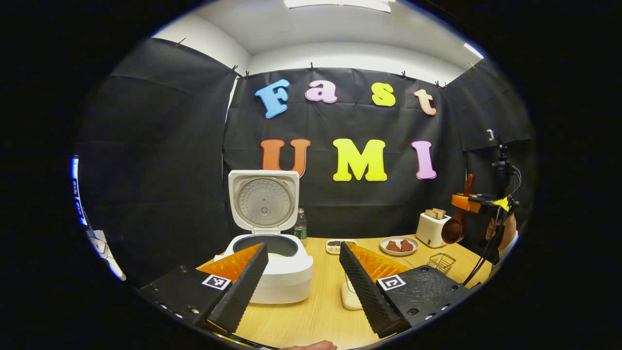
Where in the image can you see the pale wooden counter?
[311,316]

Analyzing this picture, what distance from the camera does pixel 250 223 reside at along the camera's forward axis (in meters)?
0.483

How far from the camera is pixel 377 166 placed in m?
0.844

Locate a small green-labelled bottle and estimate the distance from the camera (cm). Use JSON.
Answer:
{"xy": [301, 227], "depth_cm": 66.1}

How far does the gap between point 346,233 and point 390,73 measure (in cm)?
135.1

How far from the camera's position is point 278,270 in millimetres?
235

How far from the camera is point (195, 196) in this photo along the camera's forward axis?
2.263 feet

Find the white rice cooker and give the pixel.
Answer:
(272, 265)

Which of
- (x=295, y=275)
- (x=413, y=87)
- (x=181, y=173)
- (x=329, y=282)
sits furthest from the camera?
(x=413, y=87)

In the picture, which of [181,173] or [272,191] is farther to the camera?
[181,173]

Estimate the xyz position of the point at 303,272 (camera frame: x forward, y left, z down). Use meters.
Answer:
(0.242, 0.013, 0.207)

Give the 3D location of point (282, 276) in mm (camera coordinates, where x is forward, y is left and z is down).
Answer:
(225, 50, 205)

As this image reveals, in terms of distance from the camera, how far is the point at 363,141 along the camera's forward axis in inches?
33.80

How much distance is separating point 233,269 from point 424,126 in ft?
3.822

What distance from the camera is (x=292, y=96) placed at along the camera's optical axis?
93.0cm

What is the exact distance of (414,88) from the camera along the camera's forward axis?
77.5cm

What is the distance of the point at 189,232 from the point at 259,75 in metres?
1.336

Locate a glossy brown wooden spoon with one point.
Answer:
[457,221]

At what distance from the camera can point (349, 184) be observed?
869 millimetres

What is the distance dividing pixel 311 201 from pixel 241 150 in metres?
0.567

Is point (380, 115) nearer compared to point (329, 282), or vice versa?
point (329, 282)

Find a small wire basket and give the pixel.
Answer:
(441, 262)
